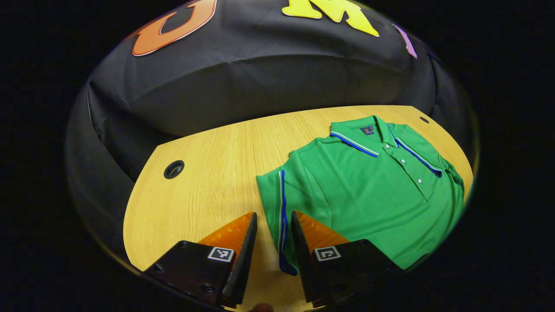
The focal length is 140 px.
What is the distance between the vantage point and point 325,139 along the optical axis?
0.22m

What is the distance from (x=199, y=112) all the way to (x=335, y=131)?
12.56 inches

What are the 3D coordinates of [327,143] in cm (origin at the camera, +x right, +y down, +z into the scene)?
(8.6, -2.9, 22.1)

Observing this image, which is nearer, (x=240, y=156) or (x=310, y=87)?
(x=240, y=156)

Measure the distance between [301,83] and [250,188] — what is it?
29.9 centimetres

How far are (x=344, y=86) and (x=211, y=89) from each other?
355 millimetres

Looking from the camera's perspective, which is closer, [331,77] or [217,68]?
[217,68]

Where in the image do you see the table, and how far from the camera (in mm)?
[204, 173], 201 mm

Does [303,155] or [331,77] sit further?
[331,77]

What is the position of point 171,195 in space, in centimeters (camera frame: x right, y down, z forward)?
(-16.9, 6.7, 16.8)

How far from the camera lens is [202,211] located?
14.7 centimetres

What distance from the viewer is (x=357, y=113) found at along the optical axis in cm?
31.4

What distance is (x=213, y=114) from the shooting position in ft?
1.01

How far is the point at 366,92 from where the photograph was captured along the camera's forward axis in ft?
1.08

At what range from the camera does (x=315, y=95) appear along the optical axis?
32.3 centimetres

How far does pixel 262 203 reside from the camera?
15.3cm

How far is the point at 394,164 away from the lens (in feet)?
0.53

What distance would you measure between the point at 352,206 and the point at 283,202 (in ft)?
0.26
